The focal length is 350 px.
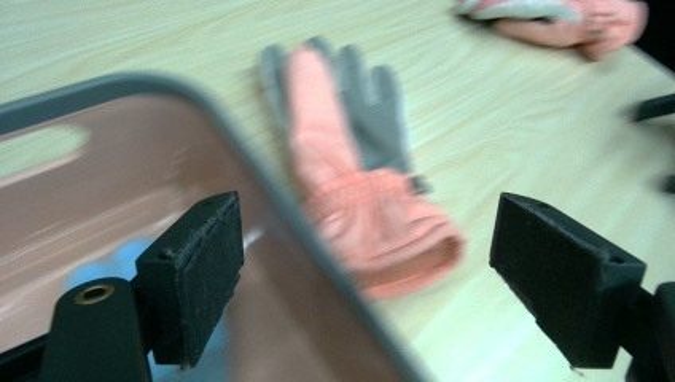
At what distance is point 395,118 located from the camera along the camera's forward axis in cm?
27.2

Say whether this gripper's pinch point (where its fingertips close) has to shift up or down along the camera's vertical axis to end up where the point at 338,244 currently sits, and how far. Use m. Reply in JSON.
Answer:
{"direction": "down", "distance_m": 0.023}

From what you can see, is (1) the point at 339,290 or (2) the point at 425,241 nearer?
(1) the point at 339,290

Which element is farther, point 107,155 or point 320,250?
point 107,155

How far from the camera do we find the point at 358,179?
8.46 inches

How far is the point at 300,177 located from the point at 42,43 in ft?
0.776

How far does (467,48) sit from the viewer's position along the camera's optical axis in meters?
0.386

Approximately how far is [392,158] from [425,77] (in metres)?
0.138

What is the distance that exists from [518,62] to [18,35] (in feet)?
1.547

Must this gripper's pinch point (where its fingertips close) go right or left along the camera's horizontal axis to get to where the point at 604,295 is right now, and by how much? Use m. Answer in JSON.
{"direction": "right", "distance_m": 0.041}

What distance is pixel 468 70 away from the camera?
365mm

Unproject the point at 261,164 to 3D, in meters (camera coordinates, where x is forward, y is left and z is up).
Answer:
(0.149, 0.033, 0.011)

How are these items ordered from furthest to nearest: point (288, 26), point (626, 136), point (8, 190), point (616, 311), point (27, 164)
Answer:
point (626, 136)
point (288, 26)
point (27, 164)
point (8, 190)
point (616, 311)

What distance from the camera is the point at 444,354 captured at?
0.701ft

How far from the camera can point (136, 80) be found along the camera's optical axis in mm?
155

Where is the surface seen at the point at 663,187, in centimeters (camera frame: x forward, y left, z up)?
(33.7, -31.9, 0.4)

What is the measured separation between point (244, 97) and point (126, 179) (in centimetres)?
12.0

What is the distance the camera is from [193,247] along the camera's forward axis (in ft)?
0.229

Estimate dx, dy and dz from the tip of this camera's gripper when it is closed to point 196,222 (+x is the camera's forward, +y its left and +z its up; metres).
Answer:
(-0.036, 0.041, 0.001)

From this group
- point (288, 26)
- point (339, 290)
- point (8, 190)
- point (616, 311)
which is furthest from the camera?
point (288, 26)

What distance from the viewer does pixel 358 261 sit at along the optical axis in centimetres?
19.8

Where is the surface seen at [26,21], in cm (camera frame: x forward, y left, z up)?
(27.3, 24.7, 13.5)

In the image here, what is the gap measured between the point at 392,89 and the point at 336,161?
102mm

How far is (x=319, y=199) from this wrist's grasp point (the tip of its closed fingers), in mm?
98

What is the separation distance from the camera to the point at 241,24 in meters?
0.325

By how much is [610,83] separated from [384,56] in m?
0.288
